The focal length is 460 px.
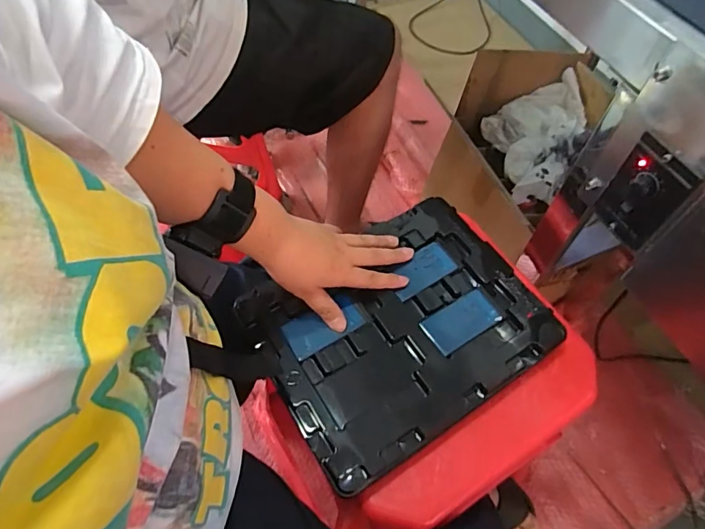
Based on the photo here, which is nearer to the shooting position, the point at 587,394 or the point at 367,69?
the point at 587,394

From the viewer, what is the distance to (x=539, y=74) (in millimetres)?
898

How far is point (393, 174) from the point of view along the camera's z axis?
1179 millimetres

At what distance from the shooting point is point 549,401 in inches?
18.13

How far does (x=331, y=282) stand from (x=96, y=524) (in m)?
0.295

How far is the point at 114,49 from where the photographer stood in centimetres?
27.1

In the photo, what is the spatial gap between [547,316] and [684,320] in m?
0.240

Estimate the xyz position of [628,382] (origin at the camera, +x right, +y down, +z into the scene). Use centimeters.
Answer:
(56.5, 24.1, 92.1)

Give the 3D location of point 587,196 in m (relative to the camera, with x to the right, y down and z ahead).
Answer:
(0.235, -0.068, 0.452)

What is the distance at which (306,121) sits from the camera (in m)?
0.767

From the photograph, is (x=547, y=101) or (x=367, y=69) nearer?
(x=367, y=69)

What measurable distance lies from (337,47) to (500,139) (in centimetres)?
40.4

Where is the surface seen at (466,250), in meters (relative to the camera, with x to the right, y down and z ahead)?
(0.129, -0.016, 0.511)

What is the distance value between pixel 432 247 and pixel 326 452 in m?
0.243

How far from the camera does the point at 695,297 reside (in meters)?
0.569

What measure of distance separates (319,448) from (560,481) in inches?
24.59

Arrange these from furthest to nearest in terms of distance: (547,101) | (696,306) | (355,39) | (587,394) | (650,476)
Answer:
(547,101) → (650,476) → (355,39) → (696,306) → (587,394)

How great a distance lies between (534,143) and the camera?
87.5cm

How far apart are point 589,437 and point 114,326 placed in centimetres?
92.0

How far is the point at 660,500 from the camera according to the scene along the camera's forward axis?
2.654 feet

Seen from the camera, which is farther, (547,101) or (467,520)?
(547,101)

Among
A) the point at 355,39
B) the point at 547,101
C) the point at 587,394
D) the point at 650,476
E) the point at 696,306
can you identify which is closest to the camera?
the point at 587,394

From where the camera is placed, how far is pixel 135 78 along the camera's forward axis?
0.281 m
